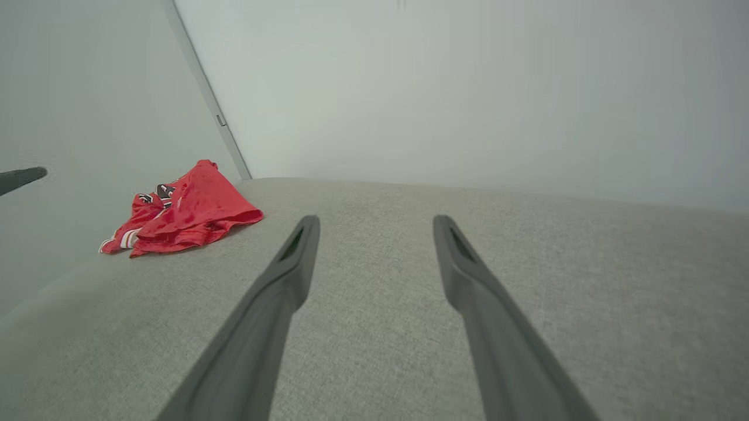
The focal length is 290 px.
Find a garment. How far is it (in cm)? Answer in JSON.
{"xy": [193, 213], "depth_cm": 40.5}
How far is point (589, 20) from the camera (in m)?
0.352
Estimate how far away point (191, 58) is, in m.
0.795
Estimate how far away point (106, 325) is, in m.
0.265
